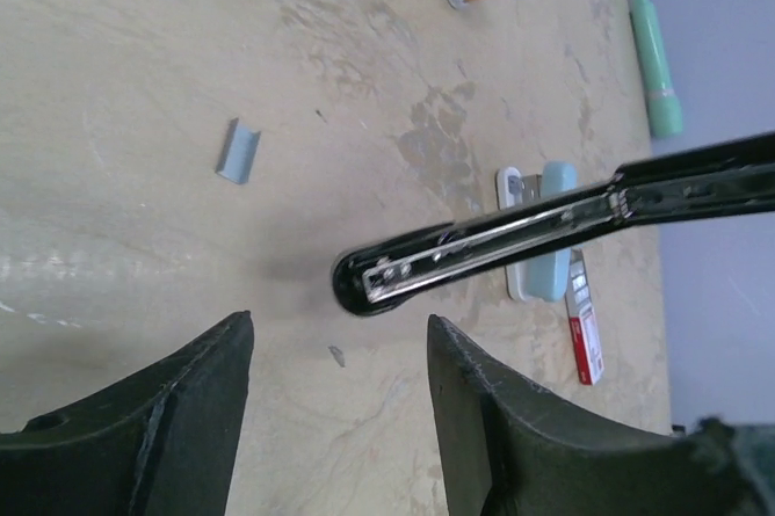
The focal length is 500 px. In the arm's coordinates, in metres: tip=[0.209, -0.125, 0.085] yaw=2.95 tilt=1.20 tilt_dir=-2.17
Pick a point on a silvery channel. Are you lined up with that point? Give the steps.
Silvery channel: pixel (239, 152)
Going straight down, the gripper lands at: (203, 326)
Offset right in the image ≈ 0.011 m
Offset up in the image ≈ 0.076 m
Image right, in the arm's axes = (cos(yaw), sin(yaw)) = (cos(2.95), sin(2.95)) = (-0.982, 0.190)
Image up, in the arm's axes = (-sin(yaw), cos(yaw)) = (-0.190, -0.982)
Move = offset right * image right + offset up * image up = 0.011 * (-0.982, 0.190) + 0.076 * (-0.190, -0.982) = (-0.025, -0.073) m
Target = tip + move = (0.209, -0.125) + (-0.025, -0.073) = (0.184, -0.198) m
Length of the move = sqrt((-0.025)^2 + (-0.073)^2) = 0.077 m
Lined up (within 0.02 m)? 0.077 >= 0.02, so no
